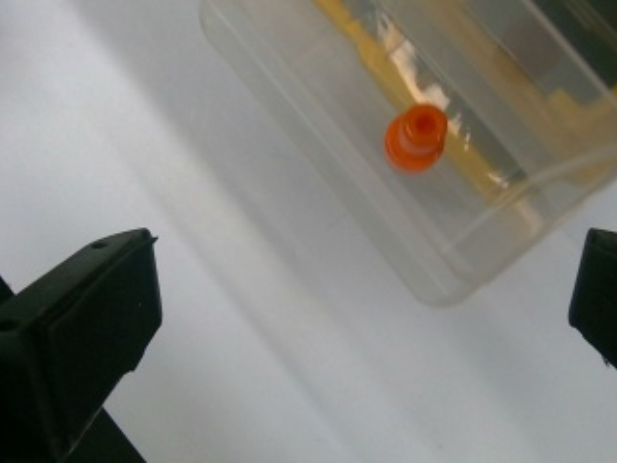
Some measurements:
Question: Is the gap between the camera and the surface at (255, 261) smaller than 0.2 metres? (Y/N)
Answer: N

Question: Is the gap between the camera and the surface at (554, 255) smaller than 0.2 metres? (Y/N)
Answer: N

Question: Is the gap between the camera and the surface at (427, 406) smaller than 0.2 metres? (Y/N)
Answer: N

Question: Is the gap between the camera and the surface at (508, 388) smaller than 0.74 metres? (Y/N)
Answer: Y

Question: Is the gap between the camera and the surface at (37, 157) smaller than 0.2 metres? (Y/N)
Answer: N

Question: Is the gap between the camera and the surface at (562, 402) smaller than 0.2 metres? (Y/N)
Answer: N

